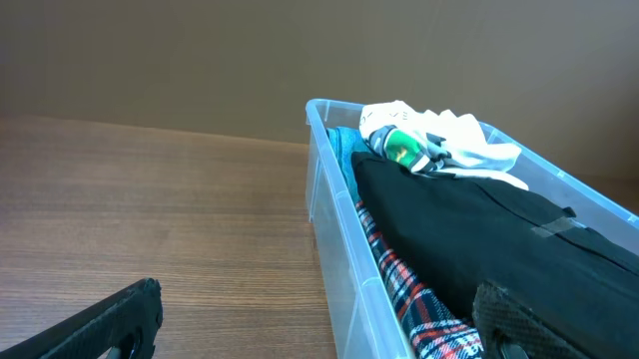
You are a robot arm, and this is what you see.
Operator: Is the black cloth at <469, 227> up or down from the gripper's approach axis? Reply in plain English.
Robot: To aim directly at the black cloth at <469, 227>, the end effector must shift, in its own frame, down.
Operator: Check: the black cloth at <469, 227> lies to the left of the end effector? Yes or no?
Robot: No
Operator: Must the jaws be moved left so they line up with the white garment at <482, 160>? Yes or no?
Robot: No
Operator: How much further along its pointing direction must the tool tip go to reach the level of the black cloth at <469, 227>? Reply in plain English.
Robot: The along-axis distance from the fingertips to the black cloth at <469, 227> works out to 12.9 centimeters.
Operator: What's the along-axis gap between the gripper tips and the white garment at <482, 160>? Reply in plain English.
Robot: Looking down the gripper's axis, the fingertips are behind the white garment at <482, 160> by 23.3 centimeters.
